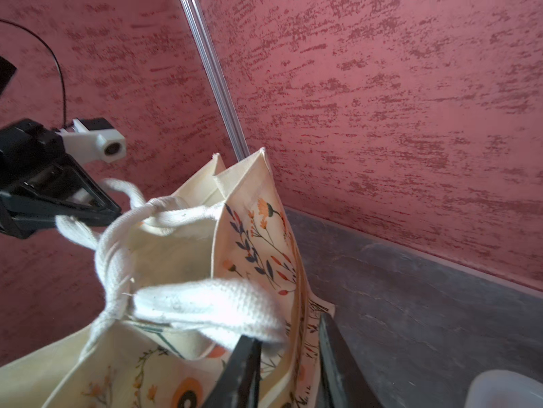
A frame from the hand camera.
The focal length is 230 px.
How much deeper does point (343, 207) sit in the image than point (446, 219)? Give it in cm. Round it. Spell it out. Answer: eighteen centimetres
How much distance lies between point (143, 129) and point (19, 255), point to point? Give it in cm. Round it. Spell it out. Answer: thirty-five centimetres
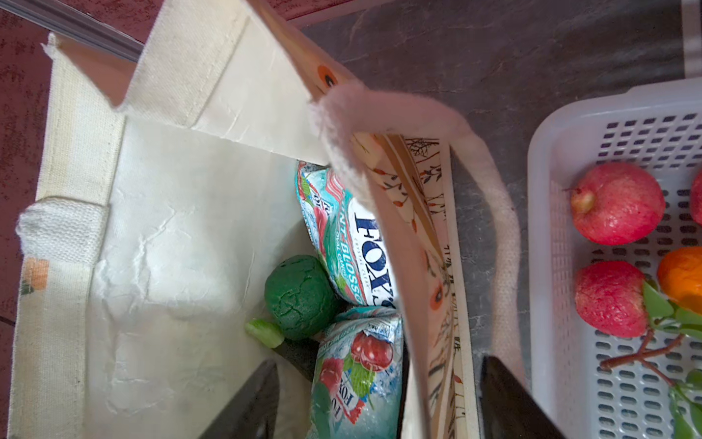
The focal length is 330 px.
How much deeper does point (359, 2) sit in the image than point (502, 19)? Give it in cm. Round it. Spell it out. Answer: ten centimetres
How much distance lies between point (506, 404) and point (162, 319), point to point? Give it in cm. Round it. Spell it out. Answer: twenty-three centimetres
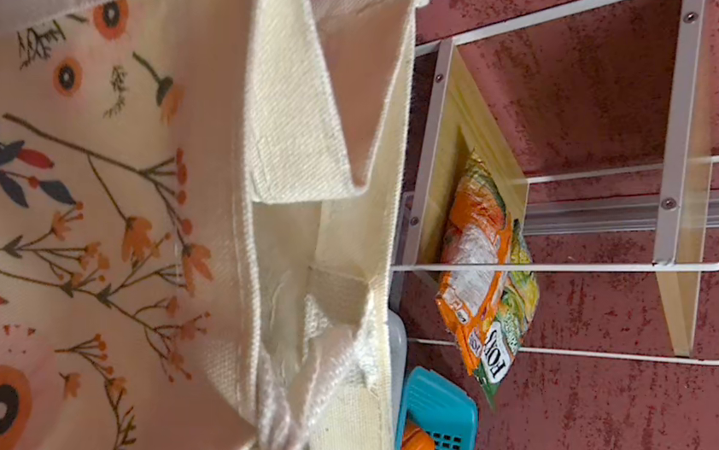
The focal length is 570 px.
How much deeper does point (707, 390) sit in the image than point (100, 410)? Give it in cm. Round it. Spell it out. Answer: sixty-seven centimetres
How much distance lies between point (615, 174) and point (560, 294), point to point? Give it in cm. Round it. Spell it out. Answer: seventeen centimetres
